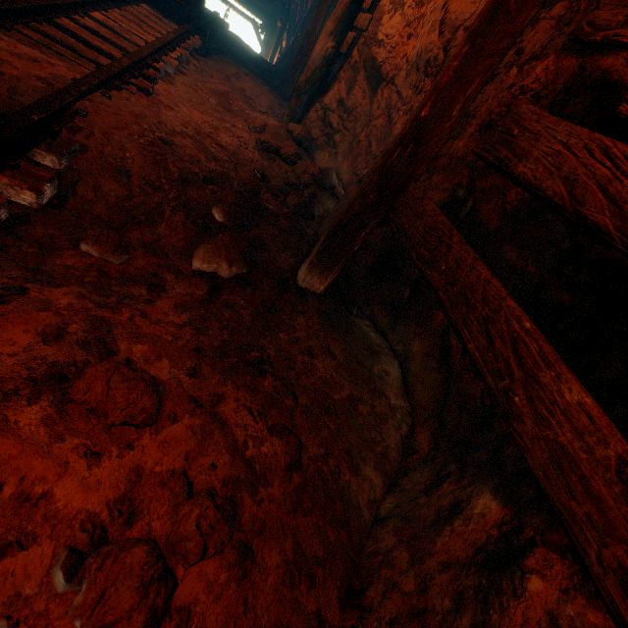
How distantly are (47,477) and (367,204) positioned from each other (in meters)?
1.91

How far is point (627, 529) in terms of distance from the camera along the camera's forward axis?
0.71m

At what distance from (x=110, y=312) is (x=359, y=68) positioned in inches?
181

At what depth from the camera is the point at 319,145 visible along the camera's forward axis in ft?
15.6

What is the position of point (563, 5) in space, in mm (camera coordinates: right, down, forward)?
(1442, -1781, 1812)

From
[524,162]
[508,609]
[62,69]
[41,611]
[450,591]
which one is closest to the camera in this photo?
[41,611]

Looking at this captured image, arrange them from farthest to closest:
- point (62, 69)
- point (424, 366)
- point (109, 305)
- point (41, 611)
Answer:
point (62, 69)
point (424, 366)
point (109, 305)
point (41, 611)

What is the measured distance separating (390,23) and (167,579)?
17.5 ft

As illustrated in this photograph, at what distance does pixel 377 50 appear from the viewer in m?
3.97

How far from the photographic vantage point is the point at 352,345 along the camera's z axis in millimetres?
2230

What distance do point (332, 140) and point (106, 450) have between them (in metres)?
4.83

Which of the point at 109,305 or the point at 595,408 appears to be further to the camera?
the point at 109,305

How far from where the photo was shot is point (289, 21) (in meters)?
12.3

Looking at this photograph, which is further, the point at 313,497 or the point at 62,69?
the point at 62,69

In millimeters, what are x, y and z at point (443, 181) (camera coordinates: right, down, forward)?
(964, -993, 2346)

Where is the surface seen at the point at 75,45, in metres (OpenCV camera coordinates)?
(-2.01, -2.26, 2.64)

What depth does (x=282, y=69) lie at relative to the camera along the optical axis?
9062mm

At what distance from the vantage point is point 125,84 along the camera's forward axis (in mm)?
2654

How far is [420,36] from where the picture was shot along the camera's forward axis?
3.28 meters

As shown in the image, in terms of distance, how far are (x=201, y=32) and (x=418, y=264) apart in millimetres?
6733

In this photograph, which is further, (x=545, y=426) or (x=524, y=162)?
(x=524, y=162)

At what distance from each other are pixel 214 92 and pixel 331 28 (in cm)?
176

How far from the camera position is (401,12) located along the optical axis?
3691 millimetres
